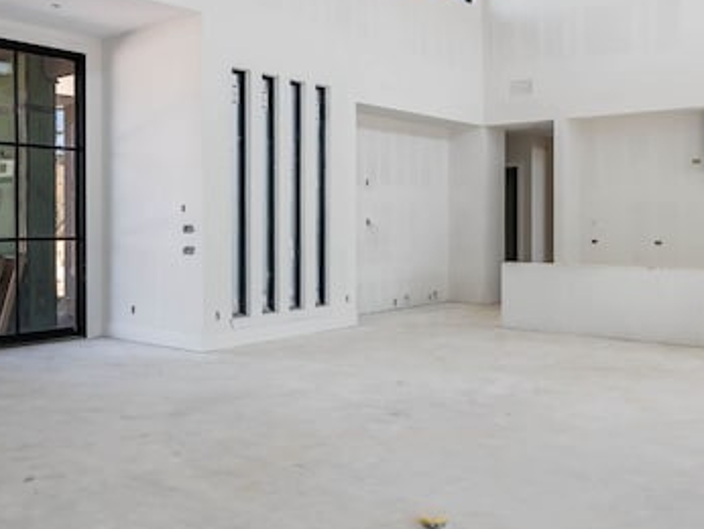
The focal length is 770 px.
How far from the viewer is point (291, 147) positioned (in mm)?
9167

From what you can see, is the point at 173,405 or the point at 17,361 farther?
the point at 17,361

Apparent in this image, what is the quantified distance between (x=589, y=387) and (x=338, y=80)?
4.99 m

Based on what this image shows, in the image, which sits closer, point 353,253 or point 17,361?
point 17,361

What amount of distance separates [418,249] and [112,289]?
5682 millimetres

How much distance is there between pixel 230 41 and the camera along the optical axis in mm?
8103

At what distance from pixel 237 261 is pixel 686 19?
7437mm

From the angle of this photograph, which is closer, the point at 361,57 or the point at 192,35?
the point at 192,35

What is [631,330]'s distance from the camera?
30.8ft

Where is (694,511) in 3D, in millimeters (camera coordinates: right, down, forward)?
(1558, 1138, 3896)

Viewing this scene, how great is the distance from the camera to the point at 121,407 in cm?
539

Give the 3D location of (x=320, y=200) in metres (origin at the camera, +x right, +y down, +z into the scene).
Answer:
(-0.41, -0.80, 9.63)

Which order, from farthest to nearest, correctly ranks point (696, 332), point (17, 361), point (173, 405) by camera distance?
1. point (696, 332)
2. point (17, 361)
3. point (173, 405)

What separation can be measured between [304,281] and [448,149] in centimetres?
518

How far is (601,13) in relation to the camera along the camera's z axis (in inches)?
475

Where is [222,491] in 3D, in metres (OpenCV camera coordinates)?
(-0.65, 1.13, 3.81)

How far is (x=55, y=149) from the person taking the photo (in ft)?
26.9

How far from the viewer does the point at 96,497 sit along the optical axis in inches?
142

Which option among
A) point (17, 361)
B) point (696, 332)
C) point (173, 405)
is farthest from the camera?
point (696, 332)

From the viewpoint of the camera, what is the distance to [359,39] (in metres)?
10.2

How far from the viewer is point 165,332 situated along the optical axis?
817 cm

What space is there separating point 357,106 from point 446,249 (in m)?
3.82

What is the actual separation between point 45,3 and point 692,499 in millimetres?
6560
